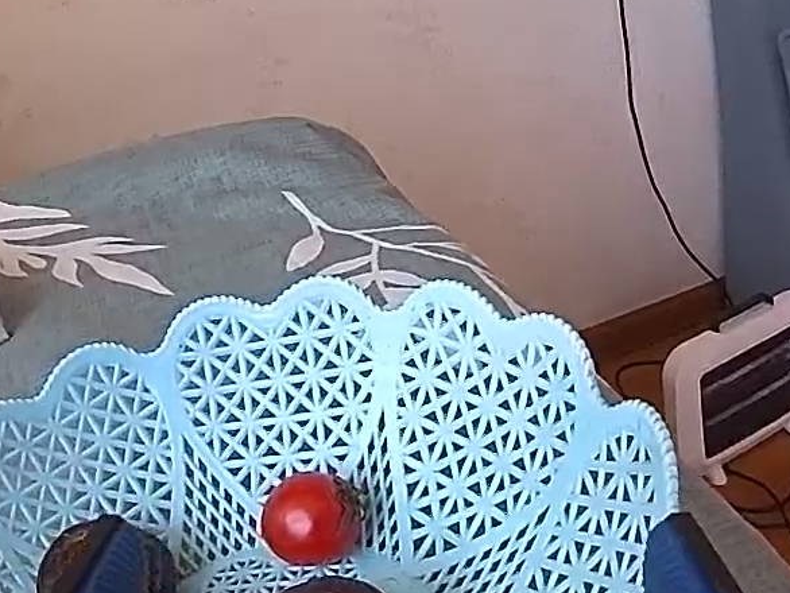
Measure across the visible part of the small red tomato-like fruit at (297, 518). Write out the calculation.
Actual span ≈ 2.7 cm
Opposite edges: (262, 518), (360, 518)
Span in the image = 360 − 262 = 98 px
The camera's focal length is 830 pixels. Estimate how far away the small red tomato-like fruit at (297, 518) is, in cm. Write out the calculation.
Depth = focal length × actual span / span in the image = 830 × 2.7 / 98 = 22.9 cm
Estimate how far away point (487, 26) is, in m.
1.23
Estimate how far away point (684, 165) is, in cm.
146.5
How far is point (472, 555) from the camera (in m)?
0.21
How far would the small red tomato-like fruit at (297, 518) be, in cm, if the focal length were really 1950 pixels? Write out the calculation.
Depth = focal length × actual span / span in the image = 1950 × 2.7 / 98 = 53.7 cm
